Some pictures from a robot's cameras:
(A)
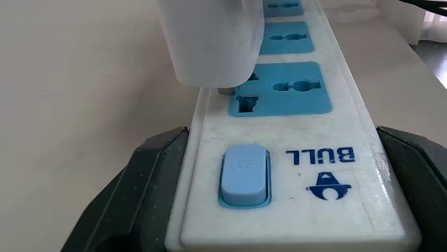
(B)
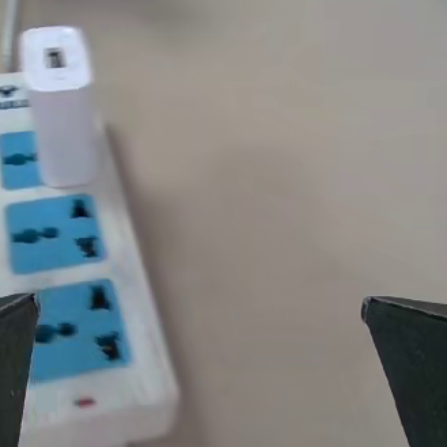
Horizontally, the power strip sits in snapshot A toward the right.
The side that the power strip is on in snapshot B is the left.
